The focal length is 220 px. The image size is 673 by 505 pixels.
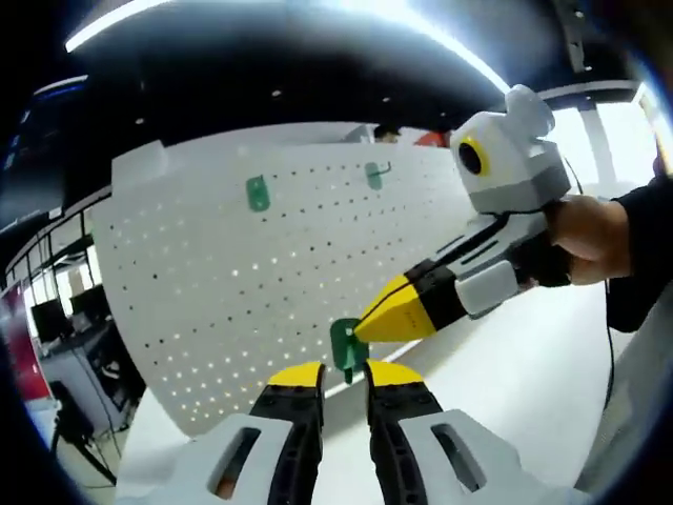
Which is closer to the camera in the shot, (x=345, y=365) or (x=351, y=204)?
(x=345, y=365)

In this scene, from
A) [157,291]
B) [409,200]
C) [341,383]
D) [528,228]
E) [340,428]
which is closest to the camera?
[528,228]

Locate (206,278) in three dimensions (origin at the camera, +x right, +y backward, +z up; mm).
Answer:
(-159, -230, -24)

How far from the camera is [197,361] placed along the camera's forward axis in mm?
221

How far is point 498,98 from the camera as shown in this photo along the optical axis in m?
2.580

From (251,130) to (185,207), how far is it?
283.1 cm

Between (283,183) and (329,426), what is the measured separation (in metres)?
0.334

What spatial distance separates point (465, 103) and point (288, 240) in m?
4.349

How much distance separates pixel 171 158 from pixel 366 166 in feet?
9.328

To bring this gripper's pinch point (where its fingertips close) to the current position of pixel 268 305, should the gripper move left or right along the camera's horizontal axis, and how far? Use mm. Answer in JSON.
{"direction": "left", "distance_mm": 89}

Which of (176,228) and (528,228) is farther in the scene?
(176,228)

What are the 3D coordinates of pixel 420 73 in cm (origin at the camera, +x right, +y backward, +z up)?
(103.5, -203.7, 241.3)

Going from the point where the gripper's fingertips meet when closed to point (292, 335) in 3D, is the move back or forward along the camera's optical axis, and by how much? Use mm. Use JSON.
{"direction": "forward", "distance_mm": 159}

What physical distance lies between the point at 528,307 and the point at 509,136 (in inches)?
17.72

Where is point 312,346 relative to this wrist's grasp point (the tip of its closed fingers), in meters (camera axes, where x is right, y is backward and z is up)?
(-0.037, -0.173, -0.075)

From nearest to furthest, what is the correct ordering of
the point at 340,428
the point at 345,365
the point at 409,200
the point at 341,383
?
the point at 345,365 < the point at 340,428 < the point at 341,383 < the point at 409,200

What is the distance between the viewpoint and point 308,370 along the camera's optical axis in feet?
0.302

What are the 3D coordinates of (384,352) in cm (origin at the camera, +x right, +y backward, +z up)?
(7.6, -36.0, -16.6)

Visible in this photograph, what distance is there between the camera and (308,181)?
0.286 metres

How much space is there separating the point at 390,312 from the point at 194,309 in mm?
233

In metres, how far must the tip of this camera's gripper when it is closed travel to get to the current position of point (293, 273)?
0.171

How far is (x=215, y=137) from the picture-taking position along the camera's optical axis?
2171mm

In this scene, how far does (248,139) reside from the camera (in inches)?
93.26

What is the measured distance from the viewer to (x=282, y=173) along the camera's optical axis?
268mm

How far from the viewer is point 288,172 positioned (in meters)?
0.272

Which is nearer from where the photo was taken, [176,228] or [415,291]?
[415,291]

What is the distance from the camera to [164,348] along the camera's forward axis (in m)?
0.200
